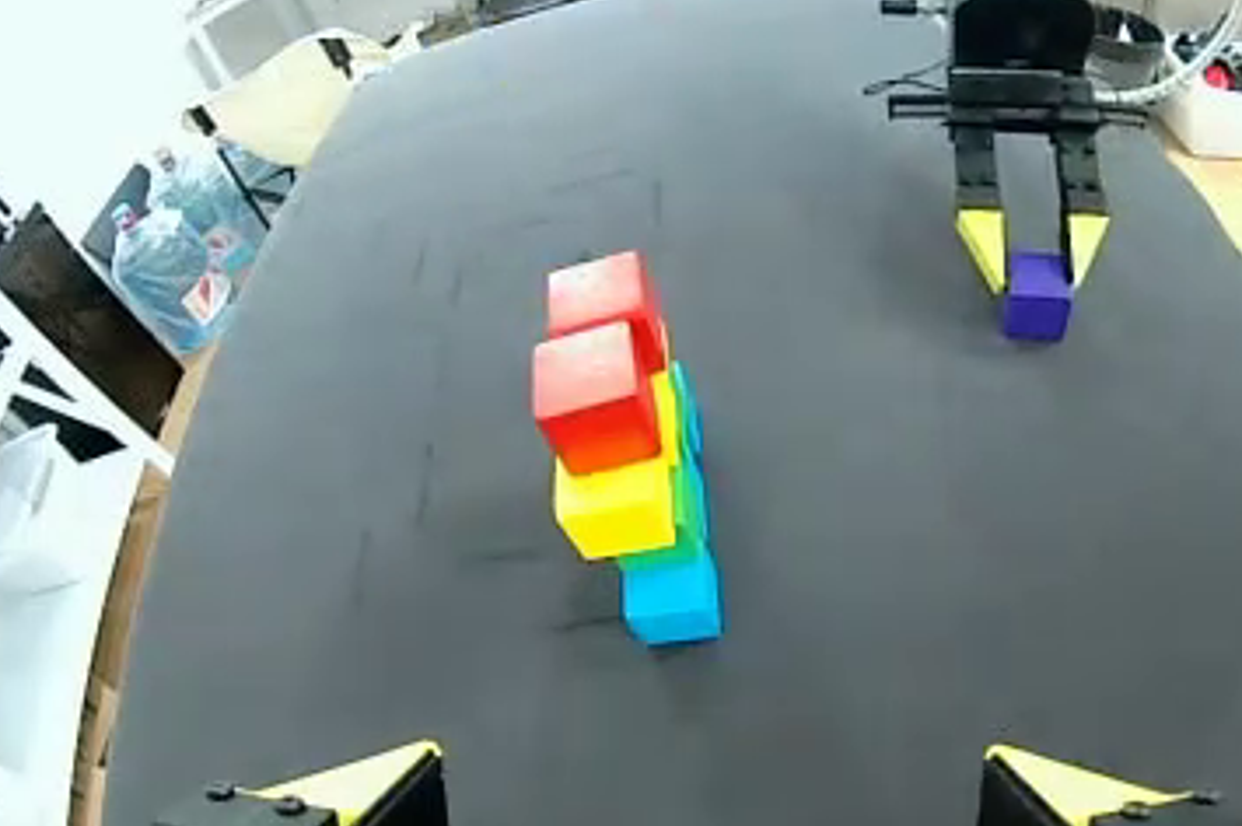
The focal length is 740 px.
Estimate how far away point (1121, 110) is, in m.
0.292
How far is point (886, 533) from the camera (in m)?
0.292
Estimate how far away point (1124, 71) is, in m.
1.404
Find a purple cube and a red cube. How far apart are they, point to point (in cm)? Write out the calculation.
Purple cube: at (1037, 299), depth ≈ 30.6 cm
Red cube: at (593, 411), depth ≈ 20.1 cm
Gap across the image ≈ 19.3 cm
Depth gap = 30.6 - 20.1 = 10.5 cm
Total distance = √(gap across the image² + depth gap²) = √(19.3² + 10.5²) = 22.0 cm
